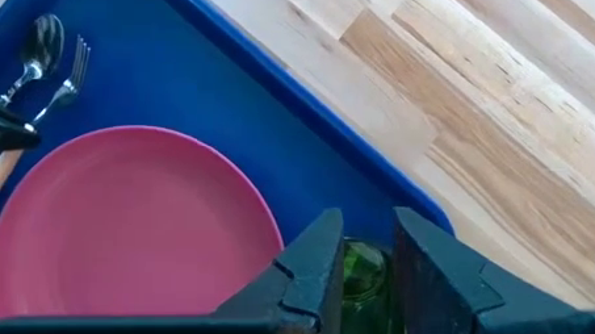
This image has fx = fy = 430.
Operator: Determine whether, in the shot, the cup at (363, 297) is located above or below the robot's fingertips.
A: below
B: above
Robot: A
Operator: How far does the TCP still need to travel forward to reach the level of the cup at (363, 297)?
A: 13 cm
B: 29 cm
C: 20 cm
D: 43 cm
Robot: C
